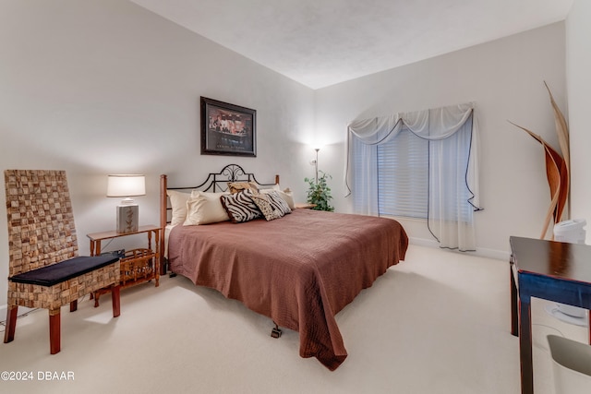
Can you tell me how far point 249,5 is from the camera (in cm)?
263

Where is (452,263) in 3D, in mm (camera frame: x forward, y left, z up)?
(3238, -2075, -876)

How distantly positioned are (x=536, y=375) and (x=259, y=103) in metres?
4.19

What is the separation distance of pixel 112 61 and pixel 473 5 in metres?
3.82

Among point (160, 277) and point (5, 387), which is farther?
point (160, 277)

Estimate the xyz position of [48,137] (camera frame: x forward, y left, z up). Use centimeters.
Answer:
(217, 218, 52)

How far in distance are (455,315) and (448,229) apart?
2.01 metres

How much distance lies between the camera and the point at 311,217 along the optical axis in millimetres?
3137

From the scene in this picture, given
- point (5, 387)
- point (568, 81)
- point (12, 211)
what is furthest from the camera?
point (568, 81)

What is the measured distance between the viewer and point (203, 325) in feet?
6.31

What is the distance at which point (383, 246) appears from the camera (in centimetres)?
255

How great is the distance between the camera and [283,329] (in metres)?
1.89

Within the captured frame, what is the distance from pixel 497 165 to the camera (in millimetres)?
3354

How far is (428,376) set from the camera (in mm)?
1436

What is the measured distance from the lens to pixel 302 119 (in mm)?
4945

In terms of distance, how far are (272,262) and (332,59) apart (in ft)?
11.3

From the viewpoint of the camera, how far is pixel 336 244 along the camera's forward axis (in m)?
1.96

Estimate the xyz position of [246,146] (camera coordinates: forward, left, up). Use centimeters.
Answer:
(386, 78, 80)

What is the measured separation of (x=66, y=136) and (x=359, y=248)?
9.35 ft

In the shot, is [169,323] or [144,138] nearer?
[169,323]

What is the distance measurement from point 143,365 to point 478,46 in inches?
199

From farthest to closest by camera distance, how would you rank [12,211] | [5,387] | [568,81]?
[568,81], [12,211], [5,387]
